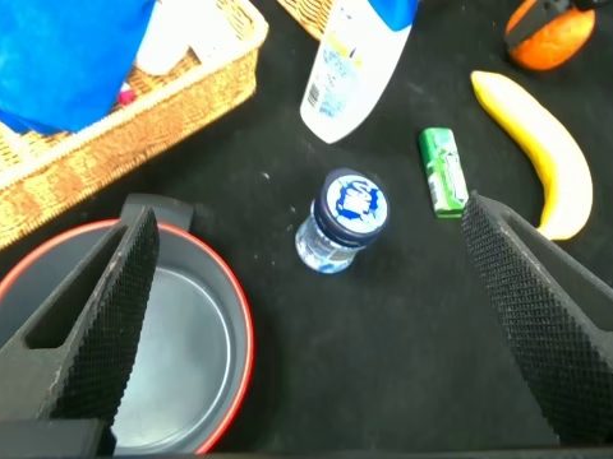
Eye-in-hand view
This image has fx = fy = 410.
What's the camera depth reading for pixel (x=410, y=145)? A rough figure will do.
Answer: About 393 millimeters from the camera.
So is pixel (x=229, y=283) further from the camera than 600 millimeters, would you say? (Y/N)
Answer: N.
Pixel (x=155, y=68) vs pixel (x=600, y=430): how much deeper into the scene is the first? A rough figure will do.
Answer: 258 millimeters, approximately.
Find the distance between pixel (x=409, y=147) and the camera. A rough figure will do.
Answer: 392 millimeters from the camera.
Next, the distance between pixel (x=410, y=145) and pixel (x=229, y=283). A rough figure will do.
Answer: It's about 228 millimeters.
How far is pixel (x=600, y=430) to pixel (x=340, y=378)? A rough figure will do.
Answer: Looks like 230 millimeters.
